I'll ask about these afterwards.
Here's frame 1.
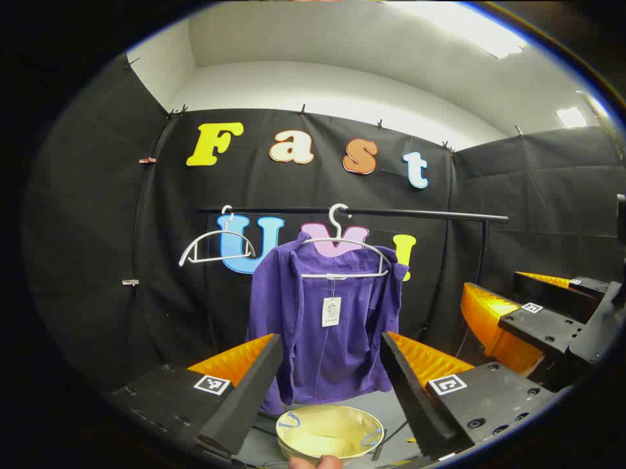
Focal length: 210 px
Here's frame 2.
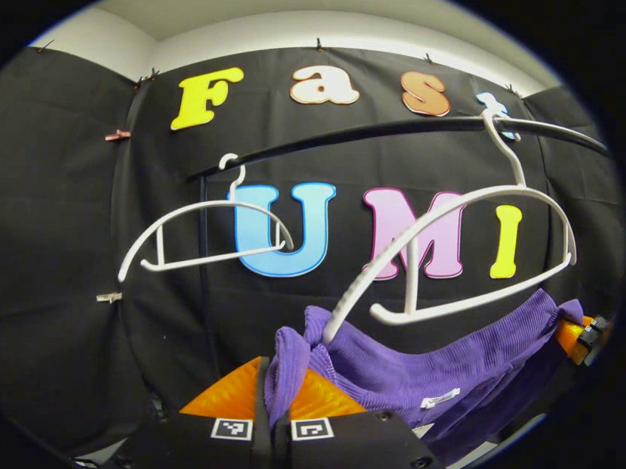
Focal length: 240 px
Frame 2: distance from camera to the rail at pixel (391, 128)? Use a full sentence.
The range from the camera to the rail at pixel (391, 128) is 0.221 m.
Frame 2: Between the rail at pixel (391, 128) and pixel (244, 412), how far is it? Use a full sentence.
From pixel (244, 412) to the rail at pixel (391, 128) it is 0.284 m.
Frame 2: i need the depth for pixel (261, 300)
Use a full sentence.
The camera is separated from pixel (261, 300) by 0.680 m.
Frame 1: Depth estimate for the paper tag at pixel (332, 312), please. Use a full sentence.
The image puts the paper tag at pixel (332, 312) at a depth of 0.527 m.
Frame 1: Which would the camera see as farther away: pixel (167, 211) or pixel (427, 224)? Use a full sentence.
Comparing pixel (167, 211) with pixel (427, 224), the object at greater depth is pixel (427, 224).
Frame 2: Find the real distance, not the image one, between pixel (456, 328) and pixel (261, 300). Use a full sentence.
Pixel (261, 300) lies at a distance from pixel (456, 328) of about 0.663 m.
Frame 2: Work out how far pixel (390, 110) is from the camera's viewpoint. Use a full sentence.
From the lens, pixel (390, 110) is about 0.669 m away.
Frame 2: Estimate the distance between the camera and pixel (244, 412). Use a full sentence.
In camera coordinates, pixel (244, 412) has a depth of 0.067 m.
